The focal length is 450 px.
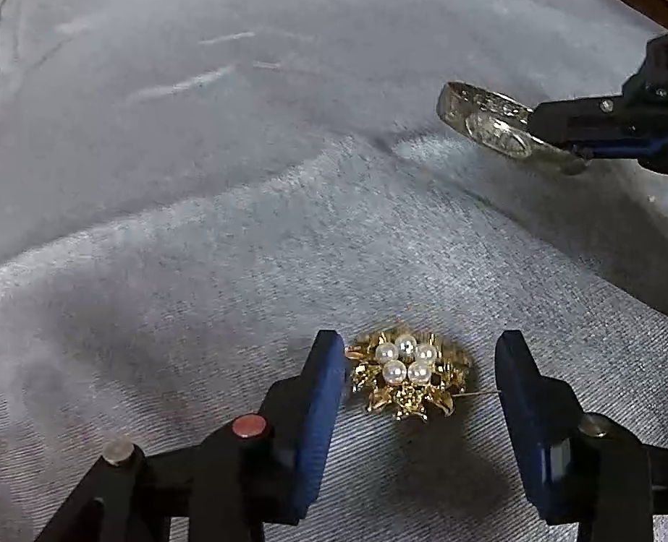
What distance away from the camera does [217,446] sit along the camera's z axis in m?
0.07

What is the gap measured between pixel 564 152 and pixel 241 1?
339mm

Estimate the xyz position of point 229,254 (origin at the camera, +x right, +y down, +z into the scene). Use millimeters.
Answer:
(-40, -6, 168)

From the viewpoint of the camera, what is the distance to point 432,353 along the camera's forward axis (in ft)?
0.41

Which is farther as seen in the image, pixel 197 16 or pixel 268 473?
pixel 197 16

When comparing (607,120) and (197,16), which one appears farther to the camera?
(197,16)

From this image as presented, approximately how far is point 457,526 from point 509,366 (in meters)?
0.05

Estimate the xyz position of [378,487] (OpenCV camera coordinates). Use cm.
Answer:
(1.0, 6.2, 11.6)

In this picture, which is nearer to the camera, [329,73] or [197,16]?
[329,73]

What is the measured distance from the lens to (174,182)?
0.641 ft

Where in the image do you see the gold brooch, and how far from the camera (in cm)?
(409, 371), 12.5 cm

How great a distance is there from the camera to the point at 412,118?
0.21m

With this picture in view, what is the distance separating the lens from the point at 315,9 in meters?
0.32

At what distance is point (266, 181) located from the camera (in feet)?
0.62

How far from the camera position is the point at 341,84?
0.782 ft

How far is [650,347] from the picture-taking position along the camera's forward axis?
0.12m

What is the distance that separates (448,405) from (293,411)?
0.06m

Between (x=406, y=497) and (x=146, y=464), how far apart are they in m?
0.07
